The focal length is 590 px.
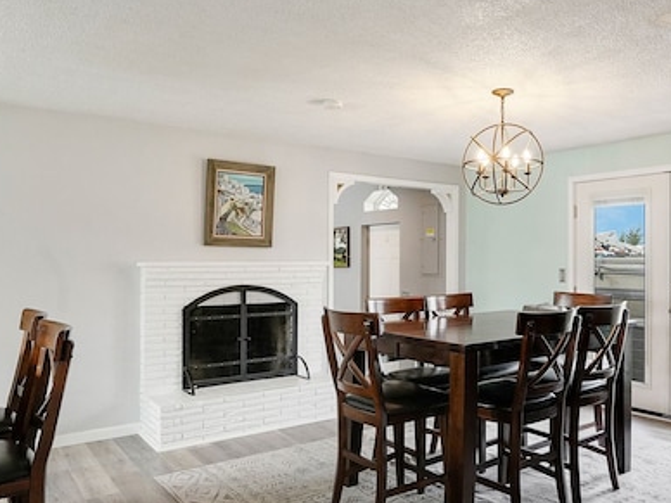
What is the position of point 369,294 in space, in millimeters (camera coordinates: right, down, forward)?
(482, 599, 8152)

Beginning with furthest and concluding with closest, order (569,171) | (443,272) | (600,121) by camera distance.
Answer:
(443,272)
(569,171)
(600,121)

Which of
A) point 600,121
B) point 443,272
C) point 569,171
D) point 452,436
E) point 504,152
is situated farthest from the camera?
point 443,272

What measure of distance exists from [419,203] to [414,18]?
510 cm

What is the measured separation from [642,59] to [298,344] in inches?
137

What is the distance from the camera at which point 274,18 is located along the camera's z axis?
2.62m

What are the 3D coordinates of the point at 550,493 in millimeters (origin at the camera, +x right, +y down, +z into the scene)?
(1207, 1355, 3193)

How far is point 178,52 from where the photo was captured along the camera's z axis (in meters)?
3.11

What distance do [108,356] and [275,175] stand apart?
1.97m

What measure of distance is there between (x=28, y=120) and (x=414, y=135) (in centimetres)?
281

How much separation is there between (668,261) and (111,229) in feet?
14.3

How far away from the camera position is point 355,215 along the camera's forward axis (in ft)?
27.2

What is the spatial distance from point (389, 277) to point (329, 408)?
321 centimetres

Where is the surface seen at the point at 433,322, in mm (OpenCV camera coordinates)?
(618, 445, 3662)

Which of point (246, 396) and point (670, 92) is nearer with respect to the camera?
point (670, 92)

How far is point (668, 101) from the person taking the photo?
3709 mm

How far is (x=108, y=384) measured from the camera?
4.50 meters

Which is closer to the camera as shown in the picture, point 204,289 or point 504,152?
point 504,152

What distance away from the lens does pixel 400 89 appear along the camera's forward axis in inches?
141

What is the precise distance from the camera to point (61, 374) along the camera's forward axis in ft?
6.67

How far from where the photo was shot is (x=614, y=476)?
3177 mm

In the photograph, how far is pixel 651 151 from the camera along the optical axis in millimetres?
4784

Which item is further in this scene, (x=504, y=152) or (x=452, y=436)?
(x=504, y=152)
